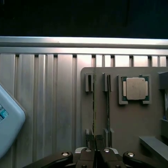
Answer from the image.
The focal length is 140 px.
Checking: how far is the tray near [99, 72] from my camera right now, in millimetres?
Around 281 millimetres.
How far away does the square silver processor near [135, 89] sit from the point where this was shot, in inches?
Around 10.4 inches.
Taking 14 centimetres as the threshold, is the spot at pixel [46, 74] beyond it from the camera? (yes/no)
Yes.
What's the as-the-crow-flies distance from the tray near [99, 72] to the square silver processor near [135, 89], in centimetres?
About 8.0 centimetres apart.
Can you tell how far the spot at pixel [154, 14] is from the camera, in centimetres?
Estimated at 118.4 centimetres.
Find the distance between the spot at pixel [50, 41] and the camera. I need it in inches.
Looks like 11.5 inches.
